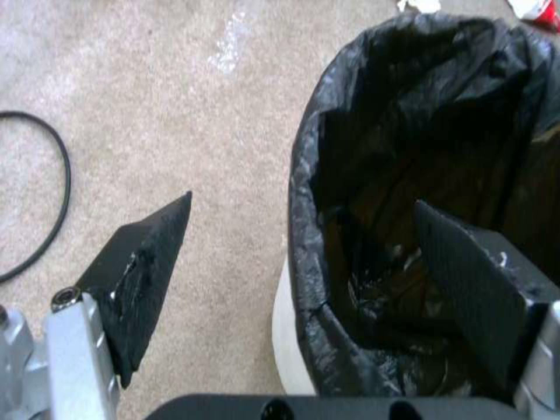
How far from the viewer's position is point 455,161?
0.265 metres

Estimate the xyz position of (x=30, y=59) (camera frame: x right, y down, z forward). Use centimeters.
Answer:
(-39.0, -17.8, 44.3)

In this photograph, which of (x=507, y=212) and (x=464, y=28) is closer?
(x=464, y=28)

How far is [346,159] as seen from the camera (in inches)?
9.67

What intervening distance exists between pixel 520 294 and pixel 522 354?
1.3 centimetres

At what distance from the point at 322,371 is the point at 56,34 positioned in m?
0.588

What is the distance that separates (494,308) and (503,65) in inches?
7.18

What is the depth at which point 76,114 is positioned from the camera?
16.71 inches

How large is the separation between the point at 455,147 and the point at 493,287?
0.678 ft

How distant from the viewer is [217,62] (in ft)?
1.674

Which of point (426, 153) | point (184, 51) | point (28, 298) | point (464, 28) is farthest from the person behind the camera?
point (184, 51)

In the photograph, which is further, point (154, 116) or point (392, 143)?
point (154, 116)

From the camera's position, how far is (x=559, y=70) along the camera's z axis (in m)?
0.198

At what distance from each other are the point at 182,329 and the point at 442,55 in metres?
0.341

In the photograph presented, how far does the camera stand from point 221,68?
50.7 cm

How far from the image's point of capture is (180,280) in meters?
0.370

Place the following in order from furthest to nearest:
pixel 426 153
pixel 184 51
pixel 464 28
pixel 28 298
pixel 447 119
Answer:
1. pixel 184 51
2. pixel 28 298
3. pixel 426 153
4. pixel 447 119
5. pixel 464 28

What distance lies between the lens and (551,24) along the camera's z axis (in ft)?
2.307

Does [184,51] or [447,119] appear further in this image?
[184,51]

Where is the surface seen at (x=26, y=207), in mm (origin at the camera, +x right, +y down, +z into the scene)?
(-328, -2, 366)

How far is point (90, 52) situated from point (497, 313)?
1.910 ft

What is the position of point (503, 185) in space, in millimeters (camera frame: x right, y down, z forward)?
(195, -16, 245)

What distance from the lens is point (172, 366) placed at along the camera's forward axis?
33.6 cm
